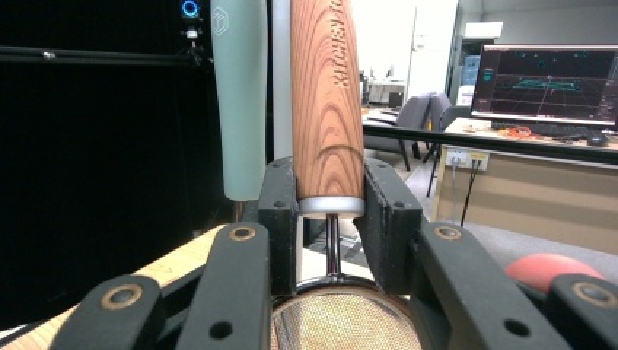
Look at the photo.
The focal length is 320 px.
which one is more distant the surface at column 416, row 32 or the surface at column 487, row 48
Answer in a sentence.
=> In this photo, of the surface at column 416, row 32 and the surface at column 487, row 48, the more distant one is the surface at column 416, row 32.
Tell me how far it is between the surface at column 178, row 235 and the surface at column 197, row 34. Measure in m. Answer in a sentence.
=> A straight line from the surface at column 178, row 235 to the surface at column 197, row 34 would be 0.89 m long.
Please determine how far apart the surface at column 497, row 126 and the surface at column 373, row 145 are. Measure in m. Answer in a sentence.
=> From the surface at column 497, row 126 to the surface at column 373, row 145 it is 1.57 m.
If I'm looking through this camera, how far away is the surface at column 497, row 126, in m? Answer in a sentence.
=> The surface at column 497, row 126 has a depth from the camera of 1.50 m.
